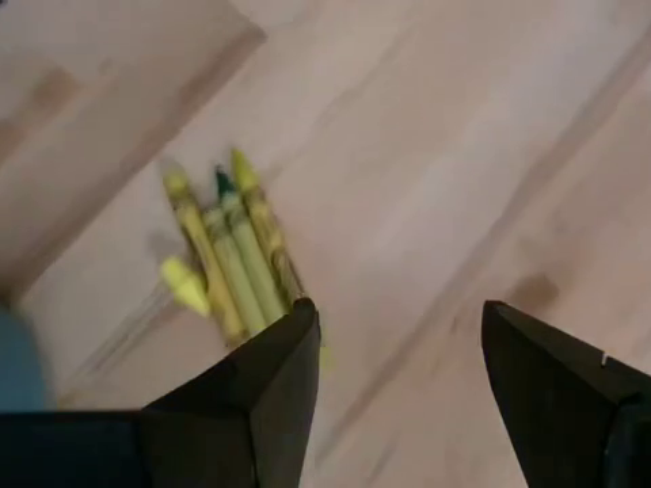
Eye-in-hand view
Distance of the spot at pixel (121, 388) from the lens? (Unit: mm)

177 millimetres

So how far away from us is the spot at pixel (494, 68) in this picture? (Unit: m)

0.183 metres

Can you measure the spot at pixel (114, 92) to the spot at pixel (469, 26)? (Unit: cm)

15.4 centimetres

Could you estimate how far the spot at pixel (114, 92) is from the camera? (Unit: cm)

19.1 centimetres

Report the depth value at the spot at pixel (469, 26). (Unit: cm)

18.6 centimetres

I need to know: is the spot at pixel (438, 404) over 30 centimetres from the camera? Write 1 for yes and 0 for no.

0

